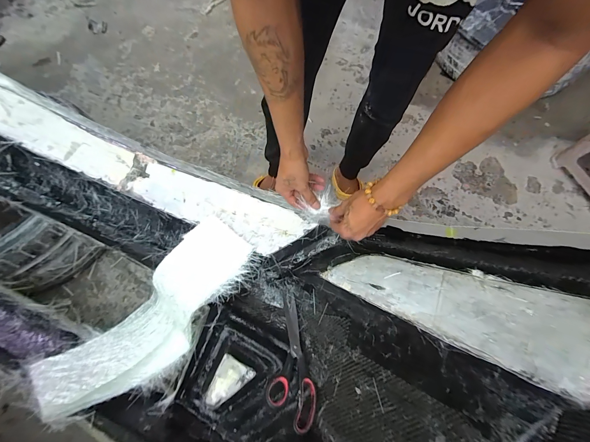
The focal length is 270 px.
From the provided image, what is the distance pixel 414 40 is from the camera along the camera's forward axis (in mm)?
481

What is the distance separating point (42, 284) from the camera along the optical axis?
2.648ft

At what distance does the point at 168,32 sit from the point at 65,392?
4.990 feet

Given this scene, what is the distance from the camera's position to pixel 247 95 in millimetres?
1186

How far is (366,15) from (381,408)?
64.01 inches

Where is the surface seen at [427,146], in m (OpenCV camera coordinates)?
(0.172, -0.096, 0.357)

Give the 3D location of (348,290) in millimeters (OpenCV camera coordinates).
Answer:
(91, 118, 464)

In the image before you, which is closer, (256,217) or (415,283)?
(415,283)

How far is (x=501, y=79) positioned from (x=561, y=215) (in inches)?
35.89

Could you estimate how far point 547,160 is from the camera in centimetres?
100.6

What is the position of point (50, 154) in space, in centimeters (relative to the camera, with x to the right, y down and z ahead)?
(-59.6, -16.3, 66.9)

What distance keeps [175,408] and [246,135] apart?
0.90 m

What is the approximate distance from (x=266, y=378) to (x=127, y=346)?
12.30 inches

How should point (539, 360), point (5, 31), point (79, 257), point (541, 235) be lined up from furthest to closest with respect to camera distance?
point (5, 31), point (79, 257), point (541, 235), point (539, 360)

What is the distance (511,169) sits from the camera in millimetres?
1004

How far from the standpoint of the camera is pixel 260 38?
13.09 inches

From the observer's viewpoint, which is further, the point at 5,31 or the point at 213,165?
the point at 5,31

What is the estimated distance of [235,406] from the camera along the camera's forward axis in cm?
49.5

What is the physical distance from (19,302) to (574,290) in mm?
1003

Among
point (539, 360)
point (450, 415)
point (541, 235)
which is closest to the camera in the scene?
point (539, 360)

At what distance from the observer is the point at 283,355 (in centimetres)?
49.5

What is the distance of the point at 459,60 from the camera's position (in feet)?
3.53

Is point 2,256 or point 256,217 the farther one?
point 2,256
